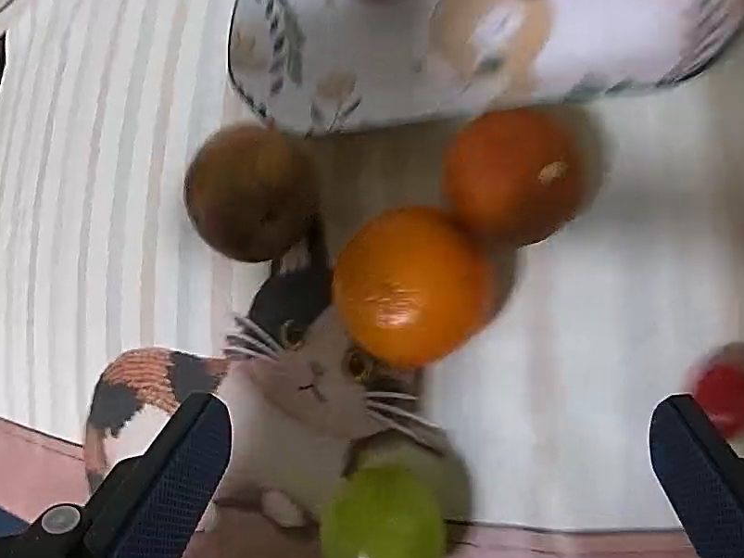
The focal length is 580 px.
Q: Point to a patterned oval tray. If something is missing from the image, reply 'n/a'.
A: (x=627, y=48)
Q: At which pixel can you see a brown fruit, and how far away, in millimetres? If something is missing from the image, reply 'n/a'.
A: (x=248, y=192), 240 millimetres
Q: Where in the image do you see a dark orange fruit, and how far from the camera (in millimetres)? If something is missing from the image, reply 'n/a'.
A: (x=511, y=174), 202 millimetres
